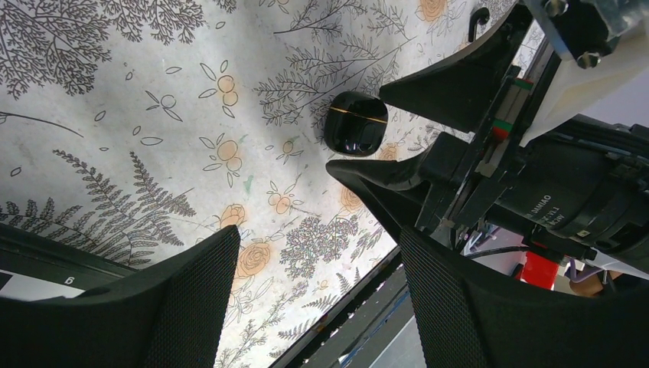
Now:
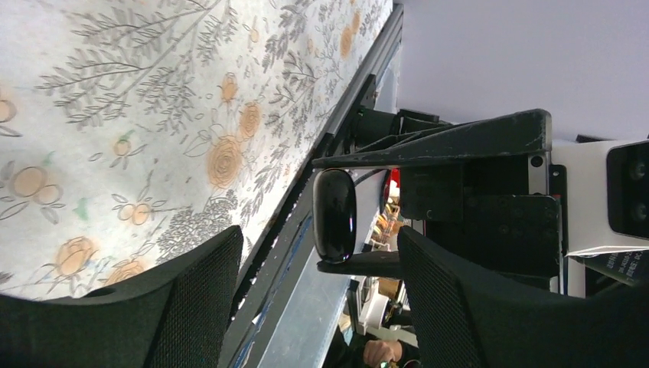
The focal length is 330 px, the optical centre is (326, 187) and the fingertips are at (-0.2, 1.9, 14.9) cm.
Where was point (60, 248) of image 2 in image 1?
[227, 207]
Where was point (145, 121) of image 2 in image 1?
[309, 132]
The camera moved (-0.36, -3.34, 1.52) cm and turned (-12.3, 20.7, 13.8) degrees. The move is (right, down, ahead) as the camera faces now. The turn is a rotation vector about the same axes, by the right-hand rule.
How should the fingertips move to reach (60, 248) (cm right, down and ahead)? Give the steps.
In image 1: (227, 207)
Lens distortion: small
Corrected for the turn = (227, 207) rotated by (12.3, -20.7, -13.8) degrees = (75, 177)
Disparity in y = 177 - 248 = -71 px
Pixels from centre = 177 - 187 = -10 px
Depth = (focal length · move down - pixels from centre · move ahead) / disparity = (330 · (-3.34) - (-10) · 1.52) / (-71) = (-1102.2 - (-15.2)) / (-71) = -1087 / (-71) = 15.3 cm
Right of the camera = (x - centre x) · depth / focal length = (60 - 326) · 15.3 / 330 = -12.3 cm
Down from the camera = (y - centre y) · depth / focal length = (248 - 187) · 15.3 / 330 = 2.8 cm
Offset = (right, down, depth) - fingertips = (-12.3, 2.8, 15.3) - (-0.2, 1.9, 14.9) = (-12.1, 0.9, 0.4) cm
If I closed now, would that point be between the fingertips? no
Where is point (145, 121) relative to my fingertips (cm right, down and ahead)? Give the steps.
In image 1: (309, 132)
Lens distortion: small
Corrected for the turn = (309, 132) rotated by (12.3, -20.7, -13.8) degrees = (152, 68)
Disparity in y = 68 - 121 = -53 px
Pixels from centre = 68 - 187 = -119 px
Depth = (focal length · move down - pixels from centre · move ahead) / disparity = (330 · (-3.34) - (-119) · 1.52) / (-53) = (-1102.2 - (-180.88)) / (-53) = -921.32 / (-53) = 17.4 cm
Right of the camera = (x - centre x) · depth / focal length = (145 - 326) · 17.4 / 330 = -9.5 cm
Down from the camera = (y - centre y) · depth / focal length = (121 - 187) · 17.4 / 330 = -3.5 cm
Offset = (right, down, depth) - fingertips = (-9.5, -3.5, 17.4) - (-0.2, 1.9, 14.9) = (-9.3, -5.4, 2.5) cm
If I closed now, would that point be between the fingertips? no
